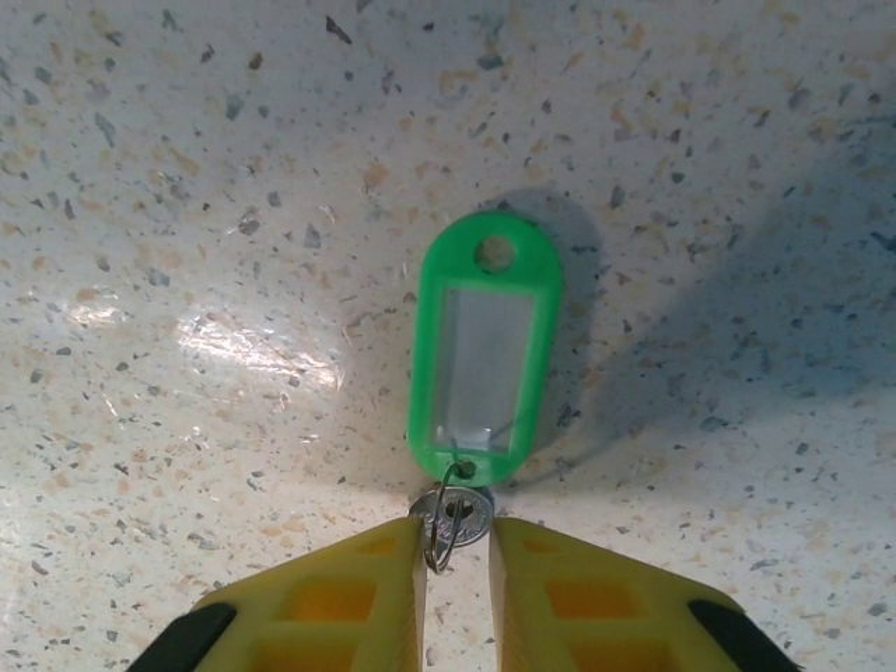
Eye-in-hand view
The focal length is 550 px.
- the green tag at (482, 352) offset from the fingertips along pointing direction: 1.1 centimeters
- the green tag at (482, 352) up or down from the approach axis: up
